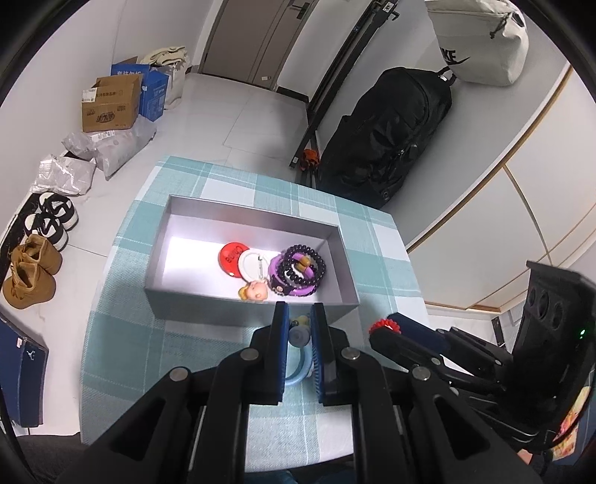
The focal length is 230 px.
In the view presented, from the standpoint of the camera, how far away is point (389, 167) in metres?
0.48

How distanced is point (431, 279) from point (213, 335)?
696mm

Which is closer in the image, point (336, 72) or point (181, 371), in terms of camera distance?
point (181, 371)

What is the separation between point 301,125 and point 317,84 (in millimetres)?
808

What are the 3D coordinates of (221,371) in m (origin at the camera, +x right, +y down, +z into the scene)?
(-0.026, 0.040, 0.067)

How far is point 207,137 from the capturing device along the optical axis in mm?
1054

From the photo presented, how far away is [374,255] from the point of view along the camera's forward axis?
1.151 ft

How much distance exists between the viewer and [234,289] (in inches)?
8.91

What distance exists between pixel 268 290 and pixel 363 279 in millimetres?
141

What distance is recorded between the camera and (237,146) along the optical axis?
1.11m

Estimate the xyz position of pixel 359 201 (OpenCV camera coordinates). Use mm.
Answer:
(156, -132, 556)

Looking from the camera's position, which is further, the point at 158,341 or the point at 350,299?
the point at 350,299

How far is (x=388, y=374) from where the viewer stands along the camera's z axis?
71 mm

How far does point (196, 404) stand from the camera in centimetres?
6.1

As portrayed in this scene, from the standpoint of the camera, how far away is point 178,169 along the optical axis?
0.938 feet

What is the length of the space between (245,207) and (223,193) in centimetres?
10.7

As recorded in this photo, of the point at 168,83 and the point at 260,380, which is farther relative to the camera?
the point at 168,83

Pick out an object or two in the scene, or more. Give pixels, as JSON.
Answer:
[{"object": "blue bangle", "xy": [298, 372]}]
